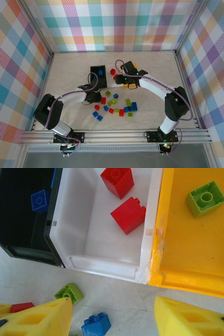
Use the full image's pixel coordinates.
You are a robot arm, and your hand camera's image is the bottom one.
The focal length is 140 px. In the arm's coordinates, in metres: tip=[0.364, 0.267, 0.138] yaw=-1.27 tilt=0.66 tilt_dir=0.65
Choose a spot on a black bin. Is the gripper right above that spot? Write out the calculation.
Black bin: pixel (21, 220)
Spot straight below the gripper: (133, 287)
Offset right in the image ≈ -0.192 m
Offset up in the image ≈ 0.117 m
Image right, in the arm's axes = (cos(yaw), sin(yaw)) = (cos(-1.27), sin(-1.27)) = (0.296, -0.955)
Image up, in the arm's axes = (-sin(yaw), cos(yaw)) = (0.955, 0.296)
Move = offset right × image right + offset up × image up = -0.192 × (0.296, -0.955) + 0.117 × (0.955, 0.296) = (0.055, 0.218) m
Goal = tip + move = (0.364, 0.267) + (0.055, 0.218) = (0.419, 0.485) m
Distance to move = √(0.055² + 0.218²) = 0.225 m
Lined up (within 0.02 m)? 0.225 ≥ 0.02, so no
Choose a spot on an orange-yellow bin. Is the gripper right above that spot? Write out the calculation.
Orange-yellow bin: pixel (182, 277)
Spot straight below the gripper: (133, 287)
Offset right in the image ≈ 0.059 m
Offset up in the image ≈ 0.015 m
Image right, in the arm's axes = (cos(yaw), sin(yaw)) = (cos(-1.27), sin(-1.27)) = (0.296, -0.955)
Image up, in the arm's axes = (-sin(yaw), cos(yaw)) = (0.955, 0.296)
Move = offset right × image right + offset up × image up = 0.059 × (0.296, -0.955) + 0.015 × (0.955, 0.296) = (0.032, -0.052) m
Goal = tip + move = (0.364, 0.267) + (0.032, -0.052) = (0.396, 0.215) m
Distance to move = √(0.032² + (-0.052)²) = 0.061 m
Lined up (within 0.02 m)? 0.061 ≥ 0.02, so no
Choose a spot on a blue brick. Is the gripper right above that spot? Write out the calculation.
Blue brick: pixel (39, 200)
Spot straight below the gripper: (133, 287)
Offset right in the image ≈ -0.161 m
Offset up in the image ≈ 0.156 m
Image right, in the arm's axes = (cos(yaw), sin(yaw)) = (cos(-1.27), sin(-1.27)) = (0.296, -0.955)
Image up, in the arm's axes = (-sin(yaw), cos(yaw)) = (0.955, 0.296)
Move = offset right × image right + offset up × image up = -0.161 × (0.296, -0.955) + 0.156 × (0.955, 0.296) = (0.101, 0.200) m
Goal = tip + move = (0.364, 0.267) + (0.101, 0.200) = (0.465, 0.467) m
Distance to move = √(0.101² + 0.200²) = 0.224 m
Lined up (within 0.02 m)? 0.224 ≥ 0.02, so no
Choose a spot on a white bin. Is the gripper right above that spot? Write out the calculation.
White bin: pixel (102, 264)
Spot straight below the gripper: (133, 287)
Offset right in the image ≈ -0.035 m
Offset up in the image ≈ 0.033 m
Image right, in the arm's axes = (cos(yaw), sin(yaw)) = (cos(-1.27), sin(-1.27)) = (0.296, -0.955)
Image up, in the arm's axes = (-sin(yaw), cos(yaw)) = (0.955, 0.296)
Move = offset right × image right + offset up × image up = -0.035 × (0.296, -0.955) + 0.033 × (0.955, 0.296) = (0.021, 0.043) m
Goal = tip + move = (0.364, 0.267) + (0.021, 0.043) = (0.385, 0.310) m
Distance to move = √(0.021² + 0.043²) = 0.048 m
Lined up (within 0.02 m)? 0.048 ≥ 0.02, so no
